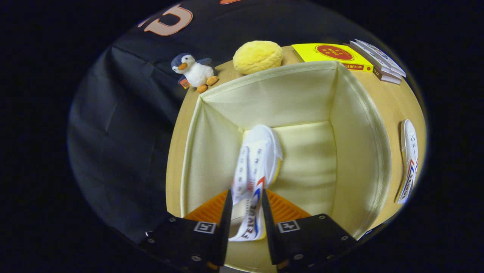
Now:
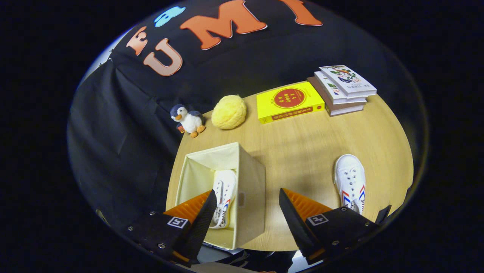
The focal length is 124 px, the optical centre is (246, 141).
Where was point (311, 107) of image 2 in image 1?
[362, 66]
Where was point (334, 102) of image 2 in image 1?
[382, 68]
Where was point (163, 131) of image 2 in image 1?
[159, 95]
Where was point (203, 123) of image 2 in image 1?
[215, 74]
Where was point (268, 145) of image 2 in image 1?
hidden
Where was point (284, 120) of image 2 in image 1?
hidden
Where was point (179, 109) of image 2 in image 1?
[184, 57]
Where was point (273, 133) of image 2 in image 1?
hidden
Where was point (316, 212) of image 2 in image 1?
on the gripper
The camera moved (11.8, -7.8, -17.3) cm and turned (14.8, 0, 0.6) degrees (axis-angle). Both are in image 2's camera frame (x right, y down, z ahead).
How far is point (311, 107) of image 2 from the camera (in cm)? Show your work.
Same point in image 1: (362, 66)
Lens distortion: too large to triangulate
Depth ≈ 41.1 cm
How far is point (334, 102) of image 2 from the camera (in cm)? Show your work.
Same point in image 1: (382, 68)
Lens distortion: too large to triangulate
Depth ≈ 34.7 cm
